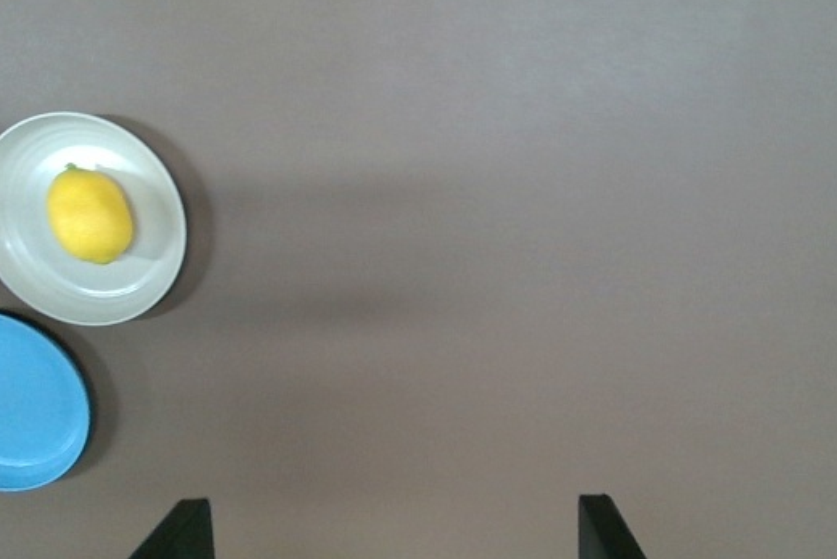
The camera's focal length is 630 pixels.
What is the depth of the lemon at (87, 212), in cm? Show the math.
Actual size ≈ 7.9 cm
Edges: (54, 179), (124, 249)
Size in pixels = √((124 − 54)² + (249 − 179)²) = 99 px
Depth = focal length × actual size / size in pixels = 630 × 7.9 / 99 = 50.3 cm
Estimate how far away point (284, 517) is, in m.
0.655
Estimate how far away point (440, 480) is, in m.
0.635
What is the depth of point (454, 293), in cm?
58.6
